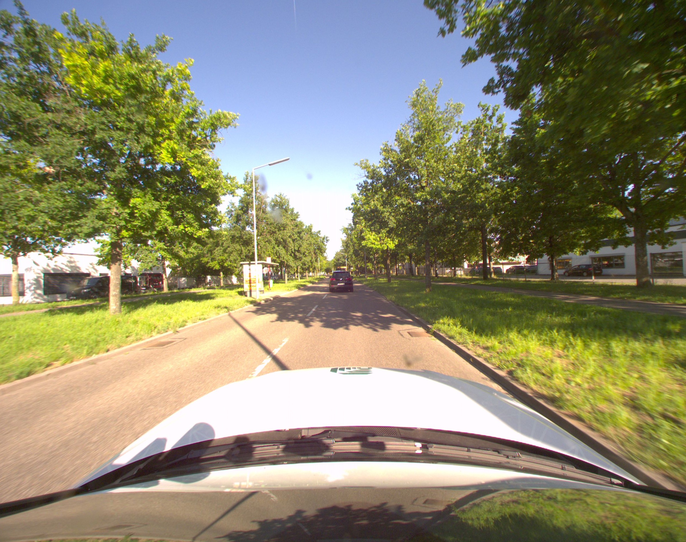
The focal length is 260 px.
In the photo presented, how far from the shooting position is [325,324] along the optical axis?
768 centimetres

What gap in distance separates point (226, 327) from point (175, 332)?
1341mm

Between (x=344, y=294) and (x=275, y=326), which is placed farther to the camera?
(x=344, y=294)

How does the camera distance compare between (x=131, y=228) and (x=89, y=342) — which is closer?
(x=89, y=342)

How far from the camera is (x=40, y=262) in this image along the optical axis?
22.5 meters

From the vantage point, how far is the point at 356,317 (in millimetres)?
8605

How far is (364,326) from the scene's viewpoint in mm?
7264

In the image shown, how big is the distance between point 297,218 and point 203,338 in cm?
2798

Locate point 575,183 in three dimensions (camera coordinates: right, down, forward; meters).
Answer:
(4.64, -1.74, 5.23)

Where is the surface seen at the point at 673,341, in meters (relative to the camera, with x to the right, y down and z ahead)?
(4.67, 1.02, 3.68)

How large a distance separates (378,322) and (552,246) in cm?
2032

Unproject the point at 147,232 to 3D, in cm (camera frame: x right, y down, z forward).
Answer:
(-748, -136, 961)

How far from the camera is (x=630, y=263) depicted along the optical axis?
28436mm

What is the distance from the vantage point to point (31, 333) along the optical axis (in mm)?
6867

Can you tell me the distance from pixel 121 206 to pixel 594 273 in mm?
23818

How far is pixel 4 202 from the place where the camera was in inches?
257

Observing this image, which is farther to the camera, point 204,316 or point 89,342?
point 204,316

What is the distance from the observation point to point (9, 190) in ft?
22.7

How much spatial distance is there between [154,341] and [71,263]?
28.9 m

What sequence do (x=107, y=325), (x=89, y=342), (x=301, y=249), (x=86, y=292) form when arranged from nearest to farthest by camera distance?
1. (x=89, y=342)
2. (x=107, y=325)
3. (x=86, y=292)
4. (x=301, y=249)

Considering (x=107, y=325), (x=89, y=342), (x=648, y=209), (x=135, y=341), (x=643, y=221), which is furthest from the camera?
(x=643, y=221)

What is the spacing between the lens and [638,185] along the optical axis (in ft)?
40.5

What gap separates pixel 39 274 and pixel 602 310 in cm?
3733
